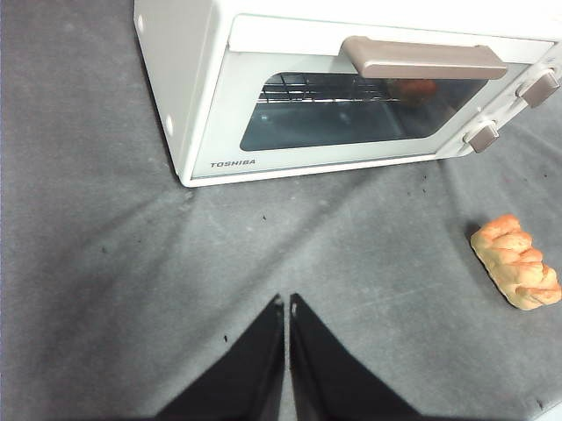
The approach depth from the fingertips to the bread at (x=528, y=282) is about 10.1 inches.
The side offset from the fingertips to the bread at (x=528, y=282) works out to 9.7 inches to the right.
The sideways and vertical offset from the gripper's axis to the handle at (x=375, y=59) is 2.1 inches to the right and 2.9 inches up.
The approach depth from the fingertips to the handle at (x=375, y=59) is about 6.1 inches.
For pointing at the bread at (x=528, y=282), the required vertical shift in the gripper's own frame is down.
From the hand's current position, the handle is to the right.
